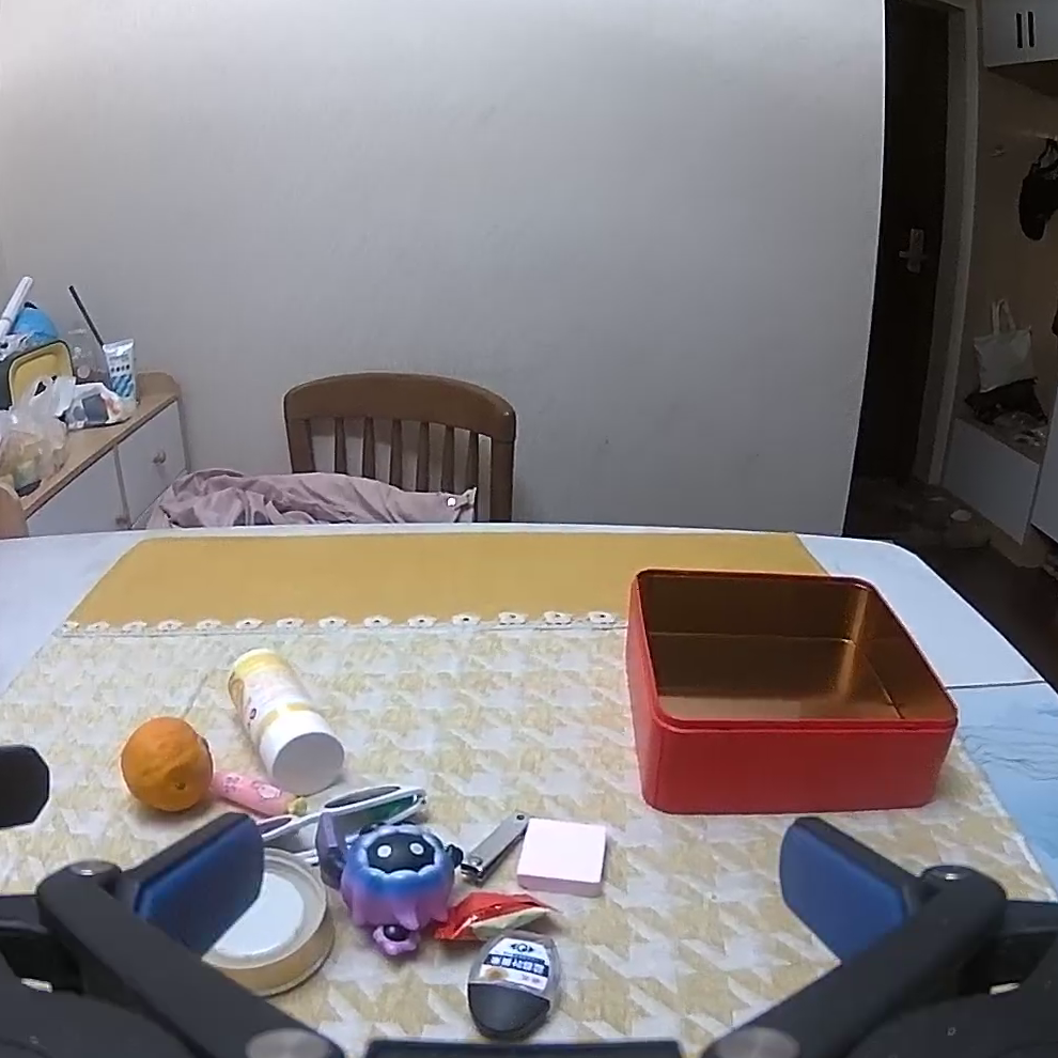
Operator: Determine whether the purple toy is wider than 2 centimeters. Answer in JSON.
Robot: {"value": true}
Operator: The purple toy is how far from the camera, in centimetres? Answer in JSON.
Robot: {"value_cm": 33.7}
